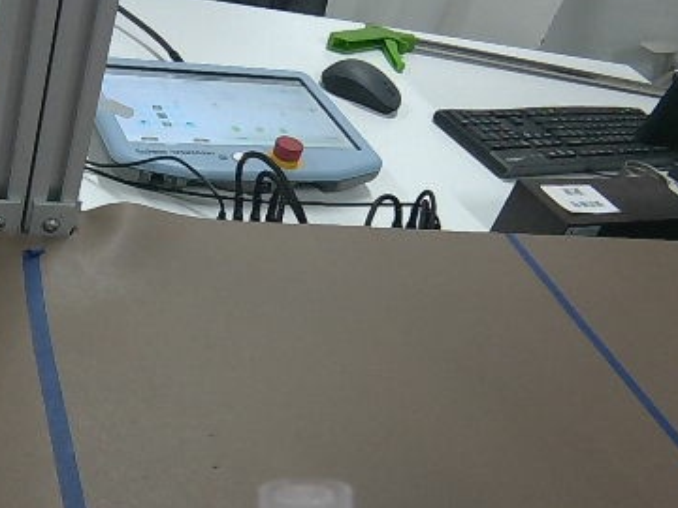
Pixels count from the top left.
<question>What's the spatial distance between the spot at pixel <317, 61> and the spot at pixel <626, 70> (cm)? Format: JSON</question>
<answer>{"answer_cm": 68.7}</answer>
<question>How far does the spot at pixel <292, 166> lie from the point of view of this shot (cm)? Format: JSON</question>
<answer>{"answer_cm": 86.5}</answer>
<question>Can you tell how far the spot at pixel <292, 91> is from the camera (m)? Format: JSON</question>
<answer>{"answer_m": 1.021}</answer>
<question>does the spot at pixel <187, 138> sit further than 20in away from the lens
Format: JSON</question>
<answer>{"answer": true}</answer>
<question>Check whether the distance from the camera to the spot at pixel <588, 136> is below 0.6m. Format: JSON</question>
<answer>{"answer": false}</answer>
